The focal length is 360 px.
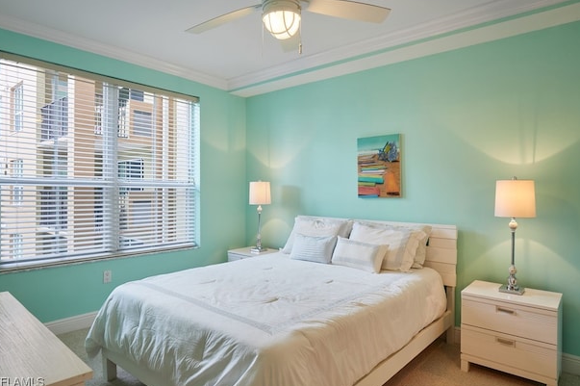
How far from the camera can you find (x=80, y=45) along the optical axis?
3251 millimetres

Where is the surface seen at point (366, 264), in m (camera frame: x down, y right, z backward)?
(0.57, 0.62, -2.92)

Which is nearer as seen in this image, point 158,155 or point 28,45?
point 28,45

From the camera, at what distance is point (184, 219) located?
14.1 ft

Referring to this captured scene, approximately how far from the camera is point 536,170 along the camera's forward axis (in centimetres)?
278

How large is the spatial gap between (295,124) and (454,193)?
196 centimetres

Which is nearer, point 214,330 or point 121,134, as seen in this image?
point 214,330

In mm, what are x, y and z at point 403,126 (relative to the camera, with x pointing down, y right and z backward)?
(-637, 1086, -3459)

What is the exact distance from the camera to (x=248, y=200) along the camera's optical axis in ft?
15.8

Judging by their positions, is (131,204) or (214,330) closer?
(214,330)

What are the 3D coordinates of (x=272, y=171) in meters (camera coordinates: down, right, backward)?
(-0.27, -0.22, -4.55)

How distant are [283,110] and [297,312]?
117 inches

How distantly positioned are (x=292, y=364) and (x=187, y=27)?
2.75 metres

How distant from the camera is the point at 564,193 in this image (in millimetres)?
2668

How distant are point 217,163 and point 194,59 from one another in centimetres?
127

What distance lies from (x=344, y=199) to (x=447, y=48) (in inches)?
67.1

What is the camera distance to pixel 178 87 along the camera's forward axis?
4091 millimetres

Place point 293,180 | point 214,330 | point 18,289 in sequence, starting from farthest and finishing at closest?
point 293,180, point 18,289, point 214,330

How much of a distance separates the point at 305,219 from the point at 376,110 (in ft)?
4.42

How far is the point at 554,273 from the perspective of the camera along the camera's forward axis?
271cm

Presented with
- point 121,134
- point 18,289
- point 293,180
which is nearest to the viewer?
point 18,289

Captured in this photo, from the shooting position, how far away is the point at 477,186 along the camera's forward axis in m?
3.04

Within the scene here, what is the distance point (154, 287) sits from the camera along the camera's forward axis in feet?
7.79
